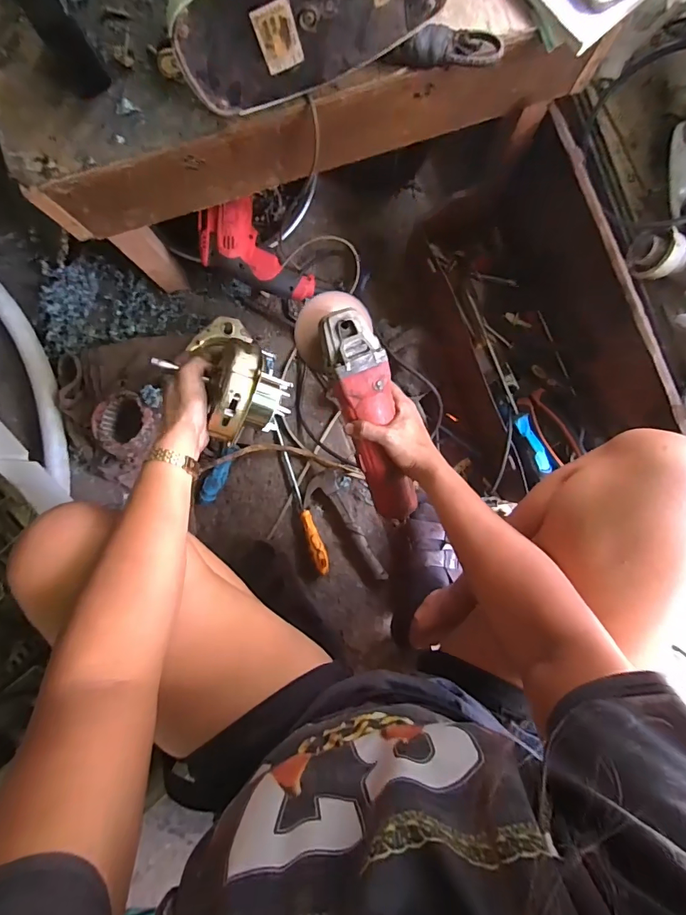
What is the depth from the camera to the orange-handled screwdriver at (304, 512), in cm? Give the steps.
Edges: (276, 427), (325, 575)
Actual span parallel to the image plane: about 26.2 cm
Span in the image = sqrt((325 - 276)^2 + (575 - 427)^2) = 156 px
Focal length: about 430 px
Distance from the camera = focal length * actual span / span in the image = 430 * 26.2 / 156 = 72.2 cm
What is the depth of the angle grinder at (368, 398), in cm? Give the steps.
Edges: (310, 298), (415, 509)
Actual span parallel to the image plane: about 28.4 cm
Span in the image = sqrt((415 - 310)^2 + (509 - 298)^2) = 236 px
Distance from the camera = focal length * actual span / span in the image = 430 * 28.4 / 236 = 51.7 cm
